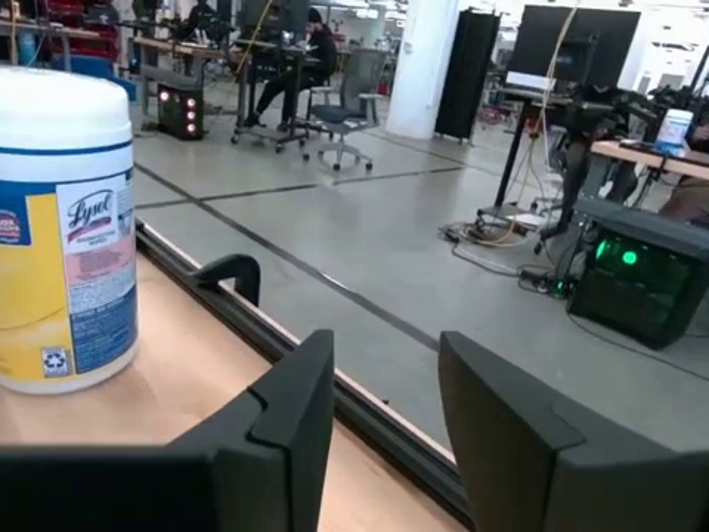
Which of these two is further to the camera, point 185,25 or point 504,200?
point 185,25

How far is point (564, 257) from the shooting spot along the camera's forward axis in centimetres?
276.8

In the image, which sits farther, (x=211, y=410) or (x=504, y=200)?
(x=504, y=200)

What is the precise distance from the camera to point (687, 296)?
2227 millimetres

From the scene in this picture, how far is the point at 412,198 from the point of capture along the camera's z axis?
4.00 metres

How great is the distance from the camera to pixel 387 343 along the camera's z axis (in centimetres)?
202.3

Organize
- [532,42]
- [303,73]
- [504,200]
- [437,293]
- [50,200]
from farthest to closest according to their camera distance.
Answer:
[303,73], [504,200], [532,42], [437,293], [50,200]

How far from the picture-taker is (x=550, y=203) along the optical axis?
3648mm

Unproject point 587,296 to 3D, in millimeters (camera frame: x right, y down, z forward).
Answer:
(1210, 158, 2527)

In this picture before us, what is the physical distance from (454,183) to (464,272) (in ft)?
6.38

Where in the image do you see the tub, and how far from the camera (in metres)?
[37, 229], 0.283 metres

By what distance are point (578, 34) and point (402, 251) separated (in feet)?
5.48

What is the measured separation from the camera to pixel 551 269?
117.53 inches

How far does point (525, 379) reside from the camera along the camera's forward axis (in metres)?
0.08

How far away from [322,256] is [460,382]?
2631mm

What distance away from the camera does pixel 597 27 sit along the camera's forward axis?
2815 millimetres

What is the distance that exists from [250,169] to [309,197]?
2.387 feet

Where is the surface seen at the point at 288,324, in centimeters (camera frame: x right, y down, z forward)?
(-27.9, 24.7, 202.7)
